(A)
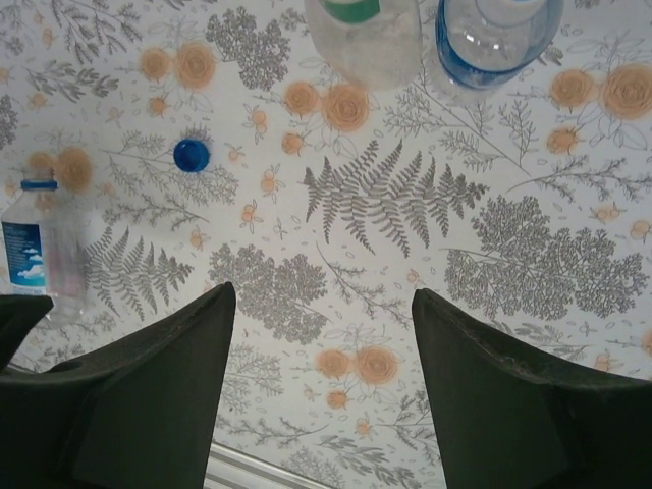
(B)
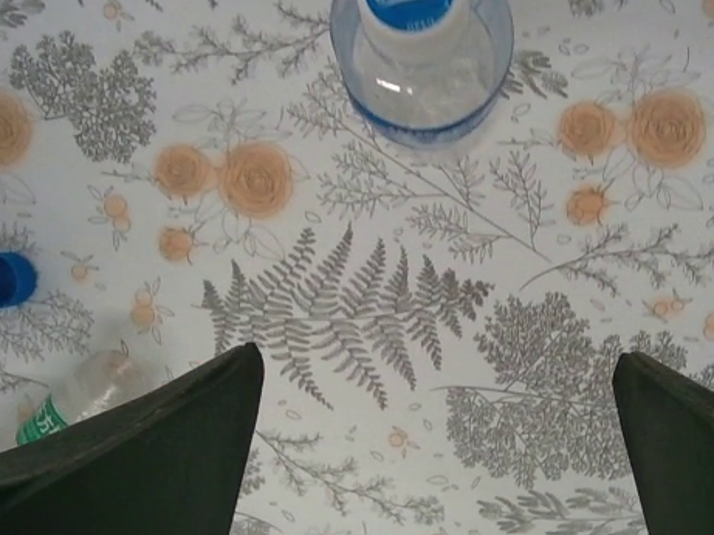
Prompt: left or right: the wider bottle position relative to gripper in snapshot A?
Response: Left.

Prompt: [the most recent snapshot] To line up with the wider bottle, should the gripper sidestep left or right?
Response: Left.

